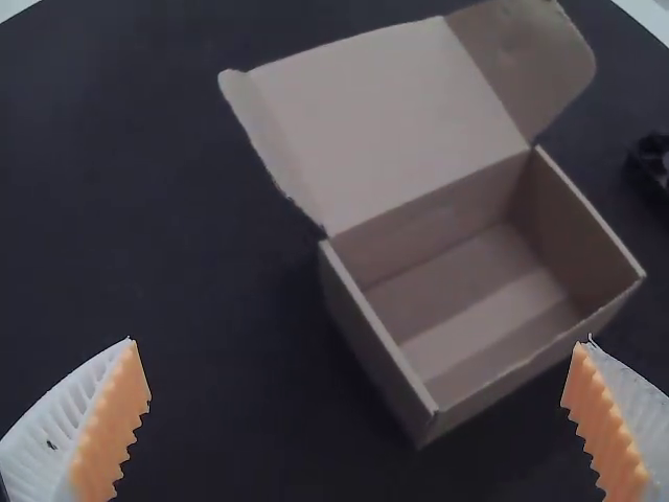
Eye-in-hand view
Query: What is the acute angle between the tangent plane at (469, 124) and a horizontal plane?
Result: 20°
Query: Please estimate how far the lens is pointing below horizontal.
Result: 58°
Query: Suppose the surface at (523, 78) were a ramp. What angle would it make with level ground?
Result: 63°
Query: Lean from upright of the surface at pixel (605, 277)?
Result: 1°
